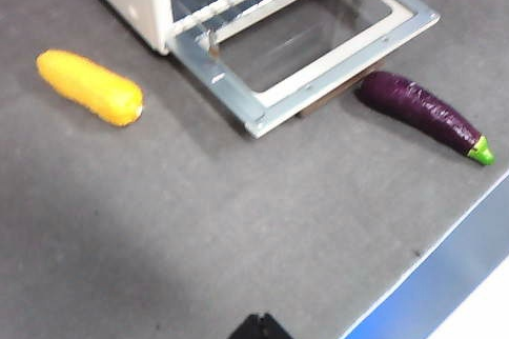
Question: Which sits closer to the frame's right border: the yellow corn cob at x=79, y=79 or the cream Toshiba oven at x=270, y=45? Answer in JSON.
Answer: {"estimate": "the cream Toshiba oven"}

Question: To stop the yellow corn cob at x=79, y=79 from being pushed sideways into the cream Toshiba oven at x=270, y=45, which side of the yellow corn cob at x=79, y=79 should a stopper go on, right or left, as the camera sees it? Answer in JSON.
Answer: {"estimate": "right"}

